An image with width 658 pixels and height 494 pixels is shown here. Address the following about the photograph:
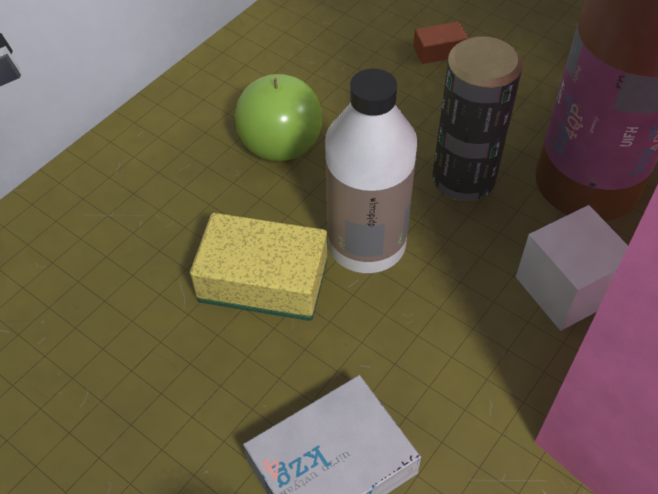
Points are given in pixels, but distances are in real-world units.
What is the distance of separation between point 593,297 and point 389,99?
8.32 inches

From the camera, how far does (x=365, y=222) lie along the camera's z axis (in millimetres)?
584

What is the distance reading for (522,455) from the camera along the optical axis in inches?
21.54

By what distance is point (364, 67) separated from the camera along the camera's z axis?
77.5 centimetres

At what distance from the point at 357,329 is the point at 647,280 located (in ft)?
0.873

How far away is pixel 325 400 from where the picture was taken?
0.540 metres

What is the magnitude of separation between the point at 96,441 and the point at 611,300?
1.150 feet

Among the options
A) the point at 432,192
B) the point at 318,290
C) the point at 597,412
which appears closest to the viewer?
the point at 597,412

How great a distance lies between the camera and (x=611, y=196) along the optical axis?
2.092 ft

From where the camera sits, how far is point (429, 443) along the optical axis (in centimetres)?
55.3

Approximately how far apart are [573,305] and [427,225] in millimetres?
139

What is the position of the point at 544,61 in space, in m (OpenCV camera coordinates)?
(0.205, -0.176, 0.777)

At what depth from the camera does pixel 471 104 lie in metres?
0.587

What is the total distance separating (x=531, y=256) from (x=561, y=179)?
0.283ft

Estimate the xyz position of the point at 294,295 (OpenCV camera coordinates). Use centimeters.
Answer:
(-2.5, 3.5, 58.5)

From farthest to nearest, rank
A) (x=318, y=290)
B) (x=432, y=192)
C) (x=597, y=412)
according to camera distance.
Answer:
(x=432, y=192) > (x=318, y=290) > (x=597, y=412)

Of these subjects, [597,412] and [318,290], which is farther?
[318,290]

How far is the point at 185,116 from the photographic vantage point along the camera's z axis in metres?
0.738

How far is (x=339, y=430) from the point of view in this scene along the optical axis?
52.7 cm

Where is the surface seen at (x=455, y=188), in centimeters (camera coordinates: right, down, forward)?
(10.2, -4.7, 66.2)

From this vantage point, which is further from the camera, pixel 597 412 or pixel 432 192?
pixel 432 192

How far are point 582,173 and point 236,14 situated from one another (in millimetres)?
1544

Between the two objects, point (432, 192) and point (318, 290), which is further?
point (432, 192)
